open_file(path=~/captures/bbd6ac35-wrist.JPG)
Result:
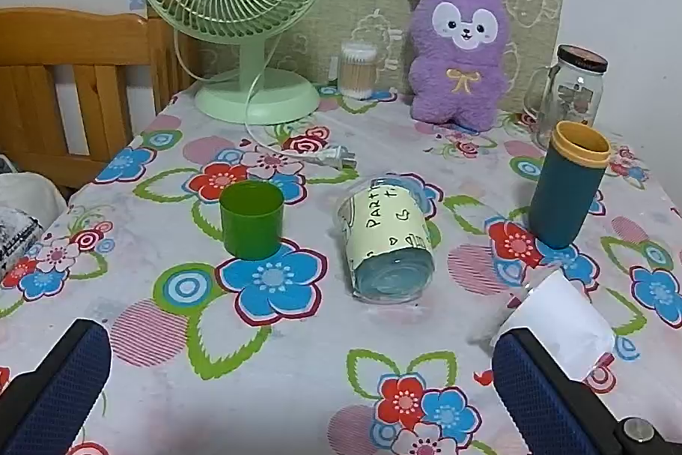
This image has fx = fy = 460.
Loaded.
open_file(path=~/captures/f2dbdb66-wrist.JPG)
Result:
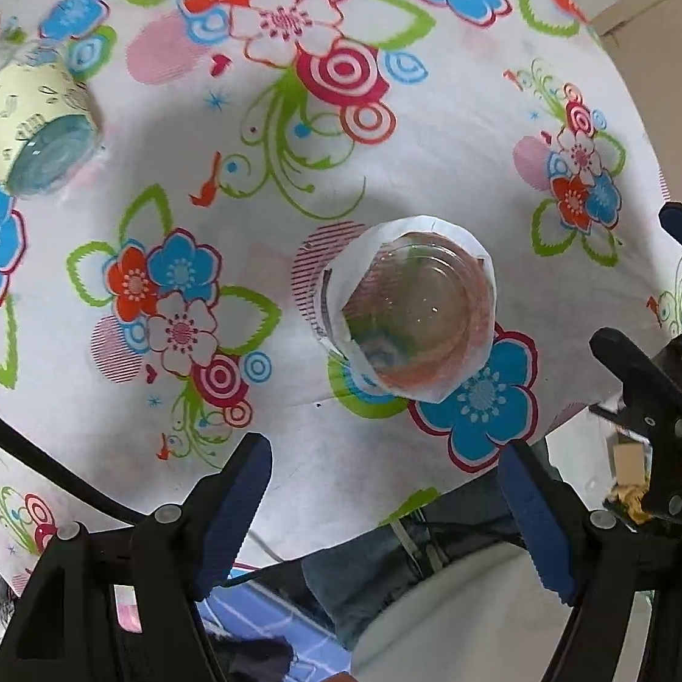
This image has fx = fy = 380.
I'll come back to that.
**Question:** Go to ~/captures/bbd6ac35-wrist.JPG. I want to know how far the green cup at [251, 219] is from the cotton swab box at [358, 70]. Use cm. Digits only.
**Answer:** 38.1

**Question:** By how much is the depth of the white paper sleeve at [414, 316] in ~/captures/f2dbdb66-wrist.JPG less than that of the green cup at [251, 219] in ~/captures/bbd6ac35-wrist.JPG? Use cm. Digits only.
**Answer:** 22.1

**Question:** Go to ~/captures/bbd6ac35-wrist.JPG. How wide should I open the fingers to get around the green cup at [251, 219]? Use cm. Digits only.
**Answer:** 4.8

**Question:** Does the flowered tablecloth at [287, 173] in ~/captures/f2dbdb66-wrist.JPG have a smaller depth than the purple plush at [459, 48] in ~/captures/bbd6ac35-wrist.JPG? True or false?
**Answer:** true

